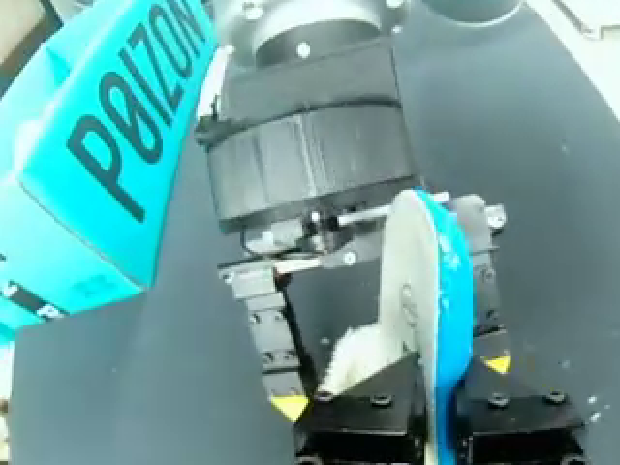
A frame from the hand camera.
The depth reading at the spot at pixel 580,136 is 24.7 centimeters.
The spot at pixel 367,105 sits 14.1 centimeters from the camera.
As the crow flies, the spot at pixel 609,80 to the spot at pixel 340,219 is 148.9 centimeters.
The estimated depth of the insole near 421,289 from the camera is 11.1 centimeters.
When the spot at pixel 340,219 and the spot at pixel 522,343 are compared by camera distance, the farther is the spot at pixel 522,343.
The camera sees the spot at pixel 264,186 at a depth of 14.6 centimeters.
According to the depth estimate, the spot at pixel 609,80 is 109.3 centimeters from the camera.
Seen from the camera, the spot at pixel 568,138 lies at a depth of 25.0 centimeters.
